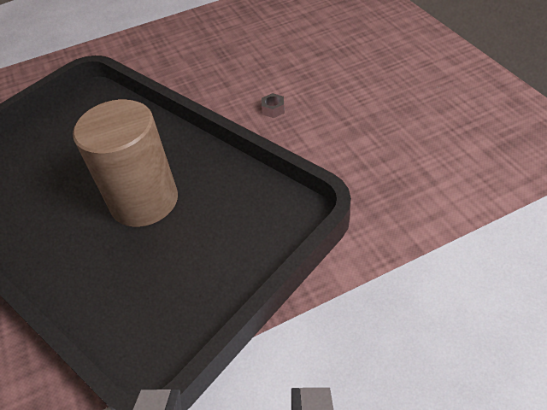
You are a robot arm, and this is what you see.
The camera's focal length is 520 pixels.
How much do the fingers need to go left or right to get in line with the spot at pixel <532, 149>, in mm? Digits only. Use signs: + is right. 141
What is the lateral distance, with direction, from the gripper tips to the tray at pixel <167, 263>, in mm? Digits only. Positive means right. -40
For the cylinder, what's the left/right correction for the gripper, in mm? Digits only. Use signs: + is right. -53
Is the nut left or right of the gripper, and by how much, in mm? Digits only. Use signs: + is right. 7
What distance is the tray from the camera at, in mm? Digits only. 233
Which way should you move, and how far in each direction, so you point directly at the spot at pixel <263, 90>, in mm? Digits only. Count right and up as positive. [2, 58]
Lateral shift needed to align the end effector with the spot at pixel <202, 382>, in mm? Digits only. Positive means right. -18
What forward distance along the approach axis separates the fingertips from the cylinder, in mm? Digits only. 114
